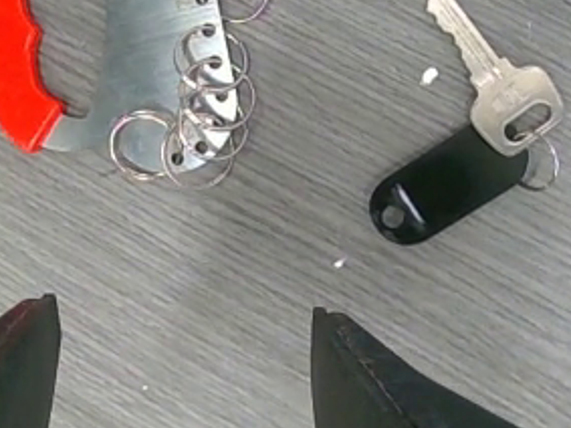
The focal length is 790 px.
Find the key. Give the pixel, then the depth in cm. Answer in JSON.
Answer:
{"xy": [495, 93], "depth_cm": 23.4}

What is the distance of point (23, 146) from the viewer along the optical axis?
0.253 metres

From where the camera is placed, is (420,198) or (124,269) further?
(124,269)

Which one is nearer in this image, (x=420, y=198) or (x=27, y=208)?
(x=420, y=198)

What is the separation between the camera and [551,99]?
0.764ft

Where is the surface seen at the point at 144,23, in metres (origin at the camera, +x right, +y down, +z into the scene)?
(-0.045, -0.060, 0.247)

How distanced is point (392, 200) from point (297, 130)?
3.6 cm

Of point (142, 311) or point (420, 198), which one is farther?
point (142, 311)

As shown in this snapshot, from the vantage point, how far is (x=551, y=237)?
23.9 cm

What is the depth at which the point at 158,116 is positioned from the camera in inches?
9.71

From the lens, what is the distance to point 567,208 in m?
0.238

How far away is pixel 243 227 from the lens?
0.251m

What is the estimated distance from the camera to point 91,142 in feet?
0.830

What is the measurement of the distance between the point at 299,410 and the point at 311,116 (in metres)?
0.094

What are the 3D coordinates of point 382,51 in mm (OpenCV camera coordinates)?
(28, -48, 239)

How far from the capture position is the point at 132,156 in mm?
252

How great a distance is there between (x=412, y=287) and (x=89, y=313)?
10.6cm

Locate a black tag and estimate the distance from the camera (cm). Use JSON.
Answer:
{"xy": [444, 190], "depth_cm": 23.6}

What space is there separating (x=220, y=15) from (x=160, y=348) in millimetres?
109
